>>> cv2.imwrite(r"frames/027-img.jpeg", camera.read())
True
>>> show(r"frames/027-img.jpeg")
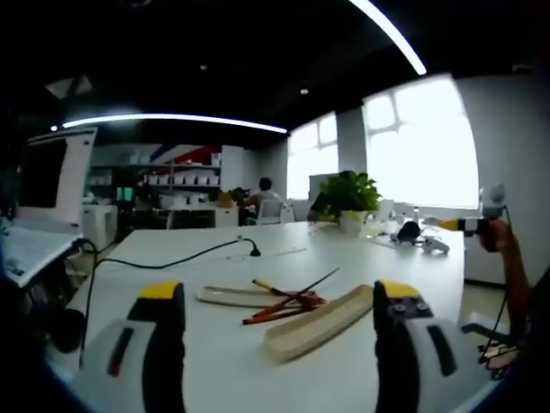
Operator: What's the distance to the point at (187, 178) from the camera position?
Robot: 4.51 metres
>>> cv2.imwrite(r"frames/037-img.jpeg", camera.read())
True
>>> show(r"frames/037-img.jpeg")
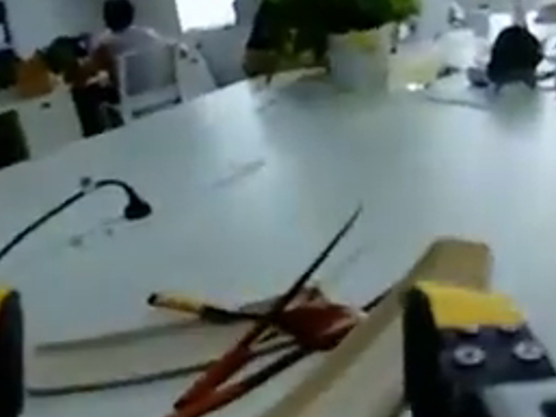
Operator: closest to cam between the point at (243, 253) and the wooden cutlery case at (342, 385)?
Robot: The wooden cutlery case at (342, 385)
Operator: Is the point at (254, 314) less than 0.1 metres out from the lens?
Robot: No
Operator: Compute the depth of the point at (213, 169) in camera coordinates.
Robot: 0.68 metres
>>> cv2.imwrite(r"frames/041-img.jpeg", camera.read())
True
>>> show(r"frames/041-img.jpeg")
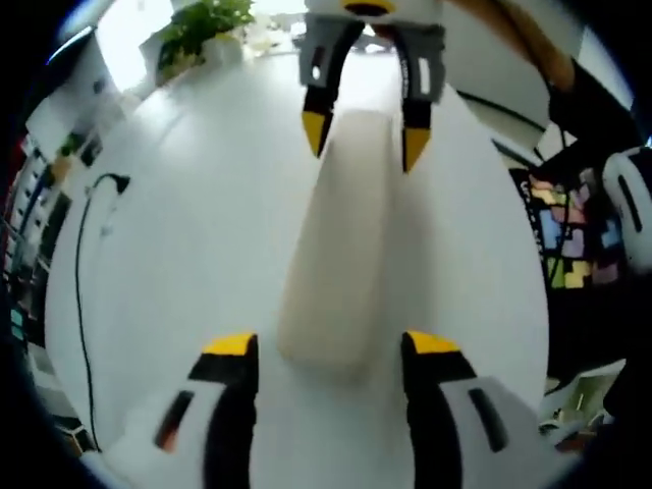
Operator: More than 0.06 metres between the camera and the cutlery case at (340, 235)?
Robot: Yes
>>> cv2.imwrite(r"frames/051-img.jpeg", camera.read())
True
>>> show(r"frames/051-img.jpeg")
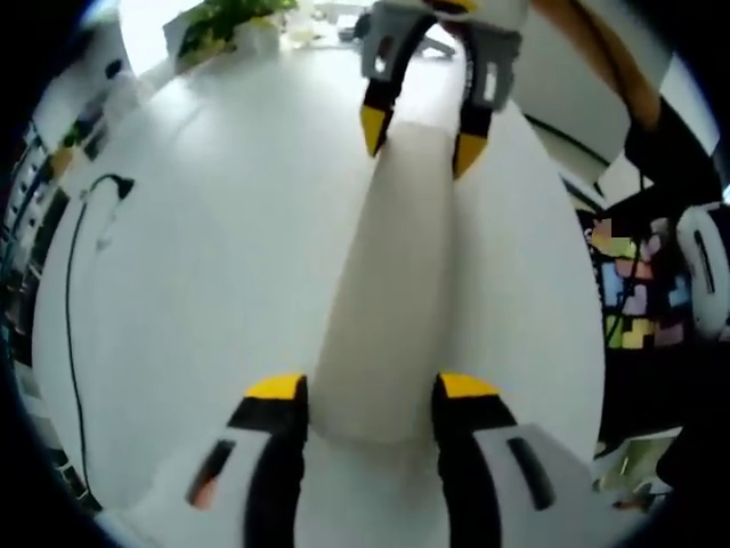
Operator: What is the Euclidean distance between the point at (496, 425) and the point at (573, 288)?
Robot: 0.17 metres
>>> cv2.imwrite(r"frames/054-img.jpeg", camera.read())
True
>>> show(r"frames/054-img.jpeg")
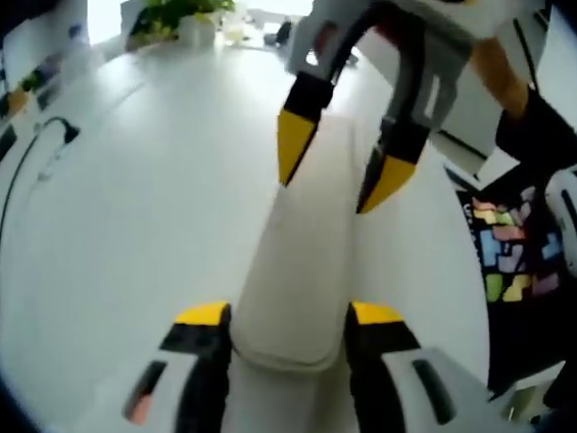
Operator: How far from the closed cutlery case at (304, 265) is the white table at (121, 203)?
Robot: 0.17 metres
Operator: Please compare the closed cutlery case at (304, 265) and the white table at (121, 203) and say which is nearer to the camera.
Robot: The closed cutlery case
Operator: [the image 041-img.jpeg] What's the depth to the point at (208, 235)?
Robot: 0.17 metres
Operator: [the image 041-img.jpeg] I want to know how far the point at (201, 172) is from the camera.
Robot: 0.22 metres
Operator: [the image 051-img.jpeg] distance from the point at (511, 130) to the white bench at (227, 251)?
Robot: 0.37 metres
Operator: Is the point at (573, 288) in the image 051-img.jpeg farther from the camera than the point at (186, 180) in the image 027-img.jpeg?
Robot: No
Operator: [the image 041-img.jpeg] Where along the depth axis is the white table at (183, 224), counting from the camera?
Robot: 0.18 metres
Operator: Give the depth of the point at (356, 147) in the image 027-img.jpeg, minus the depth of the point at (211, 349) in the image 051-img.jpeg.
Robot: 2.55 metres
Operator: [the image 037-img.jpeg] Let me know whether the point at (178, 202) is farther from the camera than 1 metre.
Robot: No
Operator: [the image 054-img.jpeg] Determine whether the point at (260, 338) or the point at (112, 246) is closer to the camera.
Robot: The point at (260, 338)
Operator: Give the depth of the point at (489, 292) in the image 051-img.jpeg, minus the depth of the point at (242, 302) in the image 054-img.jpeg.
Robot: 0.06 metres
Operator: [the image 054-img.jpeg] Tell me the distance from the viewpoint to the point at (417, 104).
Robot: 0.09 metres
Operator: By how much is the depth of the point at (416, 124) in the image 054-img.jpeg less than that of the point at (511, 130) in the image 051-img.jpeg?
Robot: 0.16 metres
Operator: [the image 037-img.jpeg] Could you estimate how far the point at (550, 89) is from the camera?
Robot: 0.67 metres
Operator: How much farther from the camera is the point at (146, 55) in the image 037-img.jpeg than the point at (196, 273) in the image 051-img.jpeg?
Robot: 2.44 metres
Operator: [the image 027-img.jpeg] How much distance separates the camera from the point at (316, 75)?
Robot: 2.22 metres
